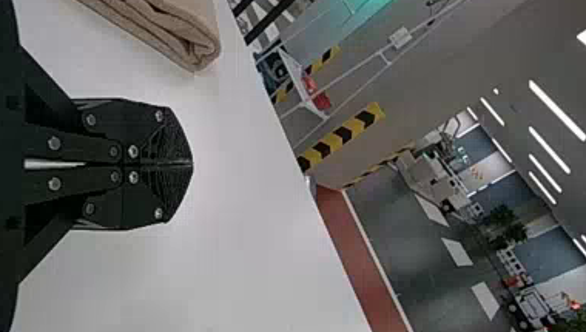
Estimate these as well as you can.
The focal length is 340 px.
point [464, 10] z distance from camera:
2.0 m
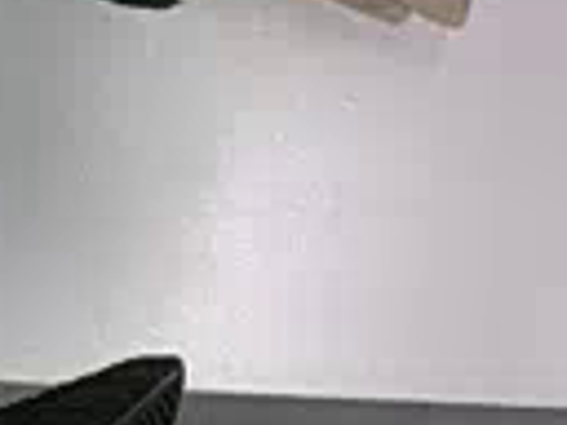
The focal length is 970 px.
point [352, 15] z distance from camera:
0.3 m
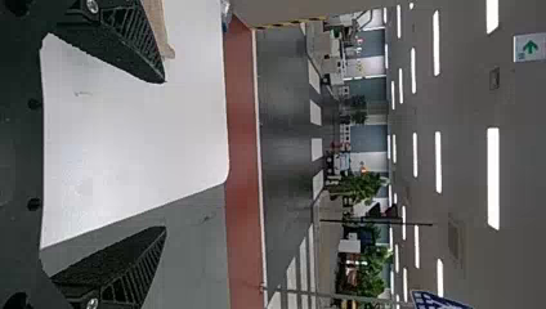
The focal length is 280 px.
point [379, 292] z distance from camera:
9.7 m
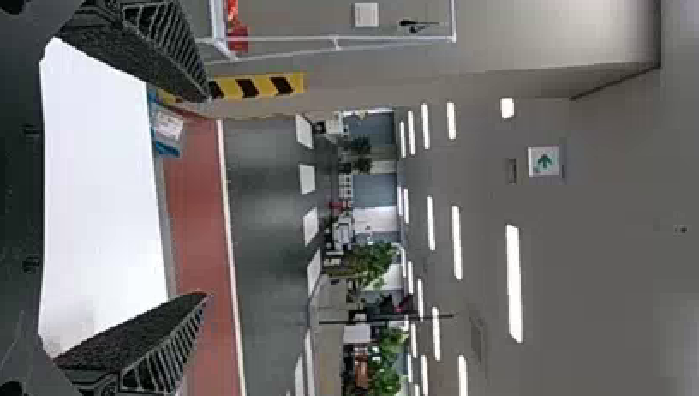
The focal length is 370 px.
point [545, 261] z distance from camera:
3.3 m
